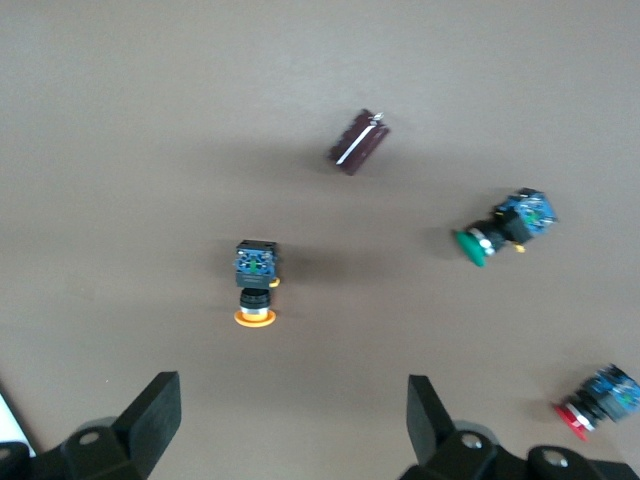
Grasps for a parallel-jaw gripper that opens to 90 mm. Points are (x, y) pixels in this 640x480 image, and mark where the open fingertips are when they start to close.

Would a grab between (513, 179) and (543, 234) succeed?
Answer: Yes

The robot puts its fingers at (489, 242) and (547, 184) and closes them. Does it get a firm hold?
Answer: No

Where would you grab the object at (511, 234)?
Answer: [[485, 200], [518, 254]]

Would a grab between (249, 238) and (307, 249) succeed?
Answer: No

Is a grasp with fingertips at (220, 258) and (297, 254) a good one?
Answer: Yes

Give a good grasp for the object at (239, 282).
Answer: [[230, 259], [287, 261]]

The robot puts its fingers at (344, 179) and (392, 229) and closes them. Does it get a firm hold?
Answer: No

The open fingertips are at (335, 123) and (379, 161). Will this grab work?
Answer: Yes

